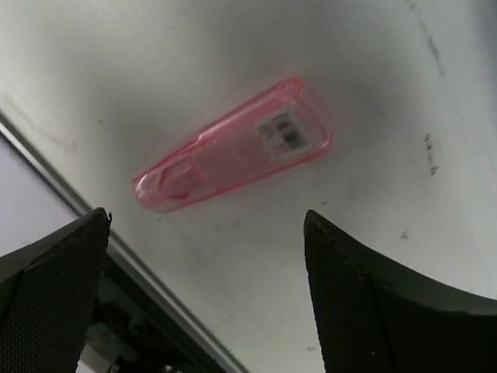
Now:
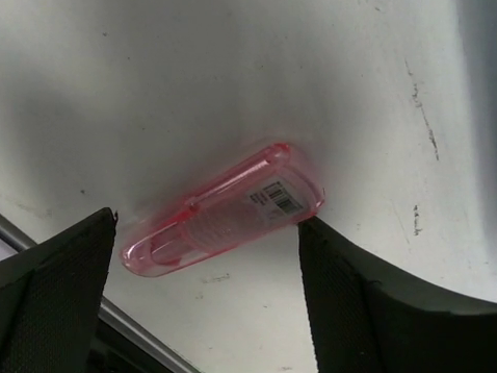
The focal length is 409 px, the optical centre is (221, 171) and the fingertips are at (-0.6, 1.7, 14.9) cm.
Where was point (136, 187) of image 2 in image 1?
[154, 119]
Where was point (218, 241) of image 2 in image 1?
[226, 176]
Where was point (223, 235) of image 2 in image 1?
[230, 170]
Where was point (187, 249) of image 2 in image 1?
[196, 183]
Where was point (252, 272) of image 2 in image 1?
[265, 220]
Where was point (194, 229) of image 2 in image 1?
[203, 162]
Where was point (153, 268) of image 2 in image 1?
[162, 202]
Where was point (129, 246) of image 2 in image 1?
[140, 177]
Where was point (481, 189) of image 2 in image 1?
out of view
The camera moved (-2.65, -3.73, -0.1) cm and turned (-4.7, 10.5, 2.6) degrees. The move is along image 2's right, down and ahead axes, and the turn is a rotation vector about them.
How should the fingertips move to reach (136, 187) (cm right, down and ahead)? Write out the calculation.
Same point in image 1: (154, 119)
Lens distortion: small
Corrected for the turn = (154, 119) rotated by (4.7, -10.5, -2.6) degrees = (69, 86)
Parallax in y = 86 - 187 = -101 px
Pixels from centre = 86 - 171 = -85 px
Depth = (focal length * move down - pixels from centre * move ahead) / parallax = (409 * (-3.73) - (-85) * (-0.1)) / (-101) = (-1525.57 - 8.5) / (-101) = -1534.07 / (-101) = 15.2 cm
Right of the camera = (x - centre x) * depth / focal length = (136 - 221) * 15.2 / 409 = -3.2 cm
Down from the camera = (y - centre y) * depth / focal length = (187 - 171) * 15.2 / 409 = 0.6 cm
Offset = (right, down, depth) - fingertips = (-3.2, 0.6, 15.2) - (-0.6, 1.7, 14.9) = (-2.6, -1.1, 0.3) cm
Between the fingers? maybe
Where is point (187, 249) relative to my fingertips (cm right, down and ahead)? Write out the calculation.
Same point in image 1: (196, 183)
Lens distortion: small
Corrected for the turn = (196, 183) rotated by (4.7, -10.5, -2.6) degrees = (119, 152)
Parallax in y = 152 - 249 = -97 px
Pixels from centre = 152 - 171 = -19 px
Depth = (focal length * move down - pixels from centre * move ahead) / parallax = (409 * (-3.73) - (-19) * (-0.1)) / (-97) = (-1525.57 - 1.9) / (-97) = -1527.47 / (-97) = 15.7 cm
Right of the camera = (x - centre x) * depth / focal length = (187 - 221) * 15.7 / 409 = -1.3 cm
Down from the camera = (y - centre y) * depth / focal length = (249 - 171) * 15.7 / 409 = 3.0 cm
Offset = (right, down, depth) - fingertips = (-1.3, 3.0, 15.7) - (-0.6, 1.7, 14.9) = (-0.7, 1.3, 0.8) cm
Between the fingers? maybe
